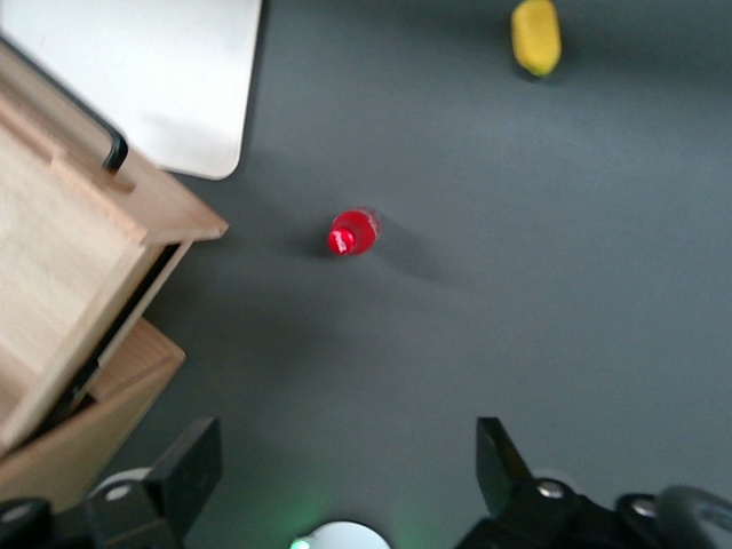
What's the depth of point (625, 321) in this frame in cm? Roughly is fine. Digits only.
61

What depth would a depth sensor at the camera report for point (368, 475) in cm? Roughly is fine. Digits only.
70

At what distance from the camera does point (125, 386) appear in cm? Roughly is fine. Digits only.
56

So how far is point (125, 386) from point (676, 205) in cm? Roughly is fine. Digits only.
75

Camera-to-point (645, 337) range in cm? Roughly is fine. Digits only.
61

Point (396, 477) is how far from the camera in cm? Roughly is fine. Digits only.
70

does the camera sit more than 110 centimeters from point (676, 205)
No

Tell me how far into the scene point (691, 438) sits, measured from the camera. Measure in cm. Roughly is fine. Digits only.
64

